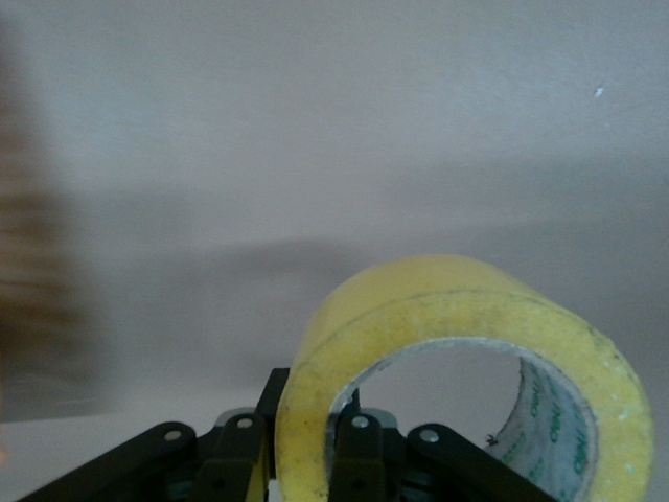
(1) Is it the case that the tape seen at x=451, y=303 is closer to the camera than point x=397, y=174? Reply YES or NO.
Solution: YES.
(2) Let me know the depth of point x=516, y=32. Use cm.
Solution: Close to 26 cm.
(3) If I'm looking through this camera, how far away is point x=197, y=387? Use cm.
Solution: 32 cm from the camera.
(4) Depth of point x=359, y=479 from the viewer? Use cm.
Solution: 9 cm, roughly.
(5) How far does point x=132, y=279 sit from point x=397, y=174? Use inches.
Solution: Somewhere around 8 in.
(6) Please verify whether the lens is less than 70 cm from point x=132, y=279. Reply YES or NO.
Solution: YES.
